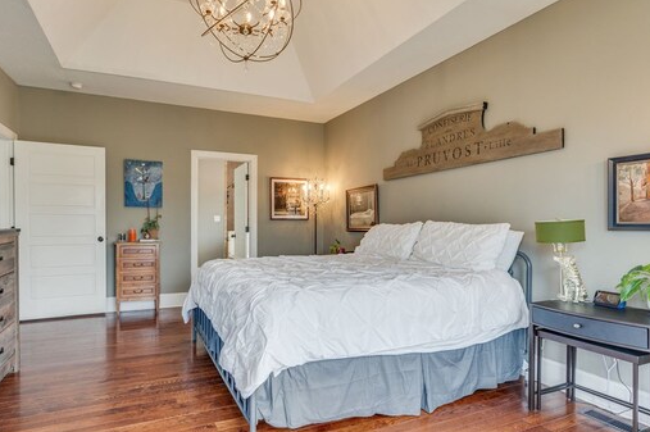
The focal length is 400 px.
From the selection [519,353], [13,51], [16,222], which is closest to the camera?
[519,353]

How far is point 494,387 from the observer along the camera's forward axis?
278cm

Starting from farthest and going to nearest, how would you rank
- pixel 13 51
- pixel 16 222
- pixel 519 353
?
1. pixel 16 222
2. pixel 13 51
3. pixel 519 353

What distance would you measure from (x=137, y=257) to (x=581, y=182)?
4.56 m

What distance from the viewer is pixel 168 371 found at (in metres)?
2.97

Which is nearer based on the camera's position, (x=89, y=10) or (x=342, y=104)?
(x=89, y=10)

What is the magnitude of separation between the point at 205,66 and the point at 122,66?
90 centimetres

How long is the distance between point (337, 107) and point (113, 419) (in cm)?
451

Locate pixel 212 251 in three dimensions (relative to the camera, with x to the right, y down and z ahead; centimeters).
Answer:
(-204, 65, 697)

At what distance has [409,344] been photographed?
231 centimetres

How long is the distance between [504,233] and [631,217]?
0.72 metres

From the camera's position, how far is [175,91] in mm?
4813

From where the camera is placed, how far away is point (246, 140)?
5.83 metres

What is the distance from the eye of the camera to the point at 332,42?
173 inches

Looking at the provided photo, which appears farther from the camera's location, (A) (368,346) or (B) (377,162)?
(B) (377,162)

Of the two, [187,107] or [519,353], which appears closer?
[519,353]

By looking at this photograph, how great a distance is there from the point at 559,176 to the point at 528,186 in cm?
25

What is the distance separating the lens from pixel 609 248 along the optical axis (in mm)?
2709

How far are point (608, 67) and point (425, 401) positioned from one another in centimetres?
247

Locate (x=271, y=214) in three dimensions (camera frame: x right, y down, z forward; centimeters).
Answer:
(-84, -2, 602)

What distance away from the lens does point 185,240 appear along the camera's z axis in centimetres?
541

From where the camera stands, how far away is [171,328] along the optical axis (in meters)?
4.16

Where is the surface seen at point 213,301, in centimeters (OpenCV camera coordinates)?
(-78, 60, 269)
